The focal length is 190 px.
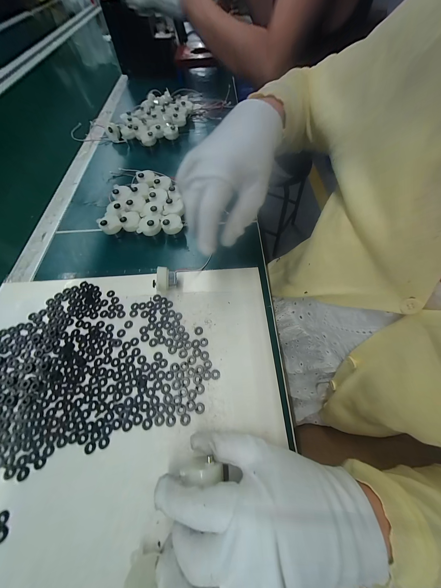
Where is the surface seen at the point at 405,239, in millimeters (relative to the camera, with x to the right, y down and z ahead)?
(143, -42, 146)

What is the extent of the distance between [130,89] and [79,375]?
0.897 meters

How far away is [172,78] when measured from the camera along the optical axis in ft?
2.114

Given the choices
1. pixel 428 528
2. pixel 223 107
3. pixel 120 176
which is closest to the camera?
pixel 428 528

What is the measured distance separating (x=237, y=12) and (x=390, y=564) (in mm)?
2007

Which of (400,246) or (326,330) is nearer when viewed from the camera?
(400,246)

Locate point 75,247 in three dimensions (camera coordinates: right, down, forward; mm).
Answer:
(-242, -77, 314)

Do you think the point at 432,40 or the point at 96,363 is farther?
the point at 96,363

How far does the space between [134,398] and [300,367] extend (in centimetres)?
23.8

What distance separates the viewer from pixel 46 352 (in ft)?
0.757

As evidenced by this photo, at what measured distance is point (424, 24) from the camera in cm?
13.1

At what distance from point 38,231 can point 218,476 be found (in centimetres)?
43.7

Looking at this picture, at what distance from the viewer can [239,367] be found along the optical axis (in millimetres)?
217

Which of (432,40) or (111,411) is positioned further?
(111,411)

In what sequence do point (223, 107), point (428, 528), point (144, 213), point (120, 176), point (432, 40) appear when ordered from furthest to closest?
point (223, 107)
point (120, 176)
point (144, 213)
point (428, 528)
point (432, 40)

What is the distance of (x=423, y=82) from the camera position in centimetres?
13.6

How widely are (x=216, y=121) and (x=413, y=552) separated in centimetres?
72.4

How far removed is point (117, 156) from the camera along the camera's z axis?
0.442m

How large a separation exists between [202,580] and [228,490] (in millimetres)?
44

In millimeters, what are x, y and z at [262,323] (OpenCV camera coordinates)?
(52, 37, 237)

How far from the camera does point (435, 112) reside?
0.431 ft

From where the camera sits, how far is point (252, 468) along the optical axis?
0.151 m

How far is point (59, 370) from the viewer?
0.727 feet
